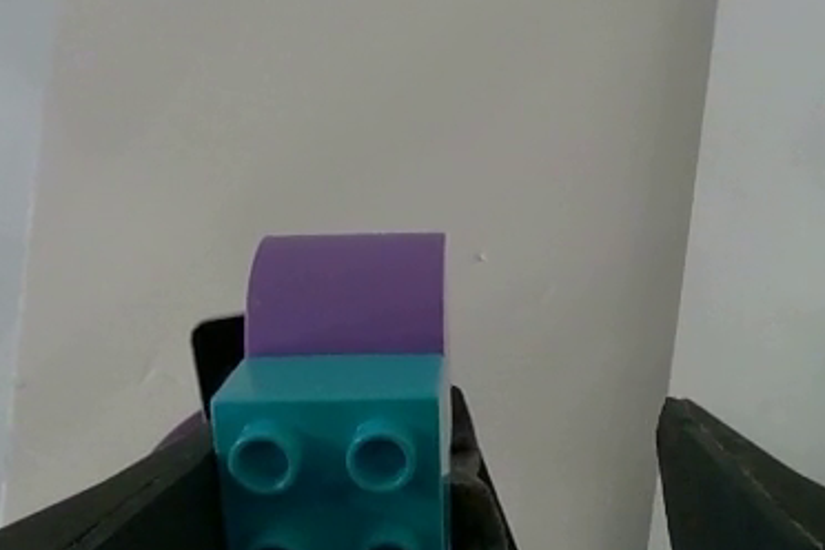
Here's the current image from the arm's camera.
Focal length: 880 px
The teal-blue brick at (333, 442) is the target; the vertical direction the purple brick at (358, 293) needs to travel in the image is down.
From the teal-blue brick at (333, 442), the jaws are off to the right as seen in the photo.
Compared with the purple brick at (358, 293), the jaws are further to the right in the image.
